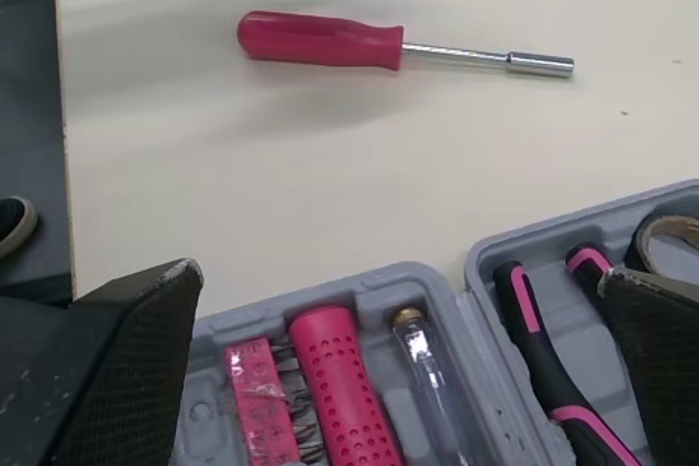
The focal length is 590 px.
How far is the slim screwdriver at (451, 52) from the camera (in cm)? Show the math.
Physical size ≈ 17.4 cm
Edge pixels: (239, 33), (573, 63)
Size in the image = √((573 − 239)² + (63 − 33)²) = 335 px
Depth = focal length × physical size / size in the image = 590 × 17.4 / 335 = 30.6 cm
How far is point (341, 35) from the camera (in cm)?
30.3
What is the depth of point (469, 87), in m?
0.301
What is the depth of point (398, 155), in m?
0.279
